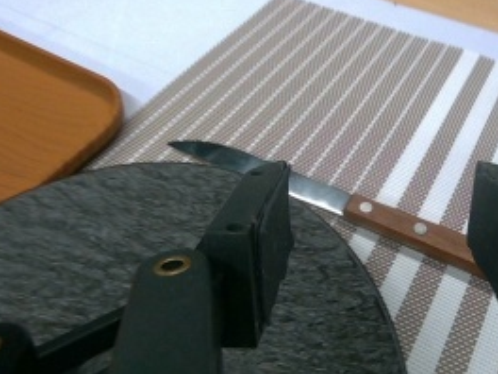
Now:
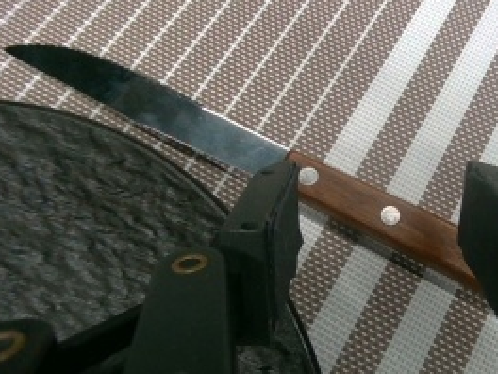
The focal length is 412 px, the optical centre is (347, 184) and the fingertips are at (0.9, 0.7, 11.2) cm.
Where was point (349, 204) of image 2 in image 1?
[393, 223]
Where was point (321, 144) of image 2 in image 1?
[373, 188]
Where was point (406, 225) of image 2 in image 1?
[432, 233]
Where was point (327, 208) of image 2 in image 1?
[379, 227]
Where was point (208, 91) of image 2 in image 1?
[298, 160]
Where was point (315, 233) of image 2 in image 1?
[371, 247]
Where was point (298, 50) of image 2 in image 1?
[358, 131]
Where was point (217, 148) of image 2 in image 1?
[305, 196]
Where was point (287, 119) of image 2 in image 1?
[350, 175]
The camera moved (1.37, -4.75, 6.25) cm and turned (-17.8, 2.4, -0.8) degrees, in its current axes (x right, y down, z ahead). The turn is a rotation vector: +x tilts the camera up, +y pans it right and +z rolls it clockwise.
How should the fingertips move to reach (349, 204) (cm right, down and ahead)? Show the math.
Same point in image 1: (393, 223)
Lens distortion: small
With the camera's turn undone = (393, 223) rotated by (17.8, -2.4, 0.8) degrees = (377, 94)
Parallax in y = 94 - 204 = -110 px
Pixels from centre = 94 - 184 = -90 px
Depth = (focal length * move down - pixels from centre * move ahead) / parallax = (412 * (-4.75) - (-90) * 6.25) / (-110) = (-1957 - (-562.5)) / (-110) = -1394.5 / (-110) = 12.7 cm
Right of the camera = (x - centre x) * depth / focal length = (349 - 347) * 12.7 / 412 = 0.1 cm
Down from the camera = (y - centre y) * depth / focal length = (204 - 184) * 12.7 / 412 = 0.6 cm
From the fingertips = (right, down, depth) - fingertips = (0.1, 0.6, 12.7) - (0.9, 0.7, 11.2) = (-0.8, -0.1, 1.5) cm
Between the fingers? maybe
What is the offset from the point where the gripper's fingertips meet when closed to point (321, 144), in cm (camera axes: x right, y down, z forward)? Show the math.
Same point in image 1: (373, 188)
Lens distortion: small
With the camera's turn undone = (373, 188) rotated by (17.8, -2.4, 0.8) degrees = (357, 56)
Parallax in y = 56 - 144 = -88 px
Pixels from centre = 56 - 184 = -128 px
Depth = (focal length * move down - pixels from centre * move ahead) / parallax = (412 * (-4.75) - (-128) * 6.25) / (-88) = (-1957 - (-800)) / (-88) = -1157 / (-88) = 13.1 cm
Right of the camera = (x - centre x) * depth / focal length = (321 - 347) * 13.1 / 412 = -0.8 cm
Down from the camera = (y - centre y) * depth / focal length = (144 - 184) * 13.1 / 412 = -1.3 cm
From the fingertips = (right, down, depth) - fingertips = (-0.8, -1.3, 13.1) - (0.9, 0.7, 11.2) = (-1.7, -2.0, 1.9) cm
Between the fingers? no
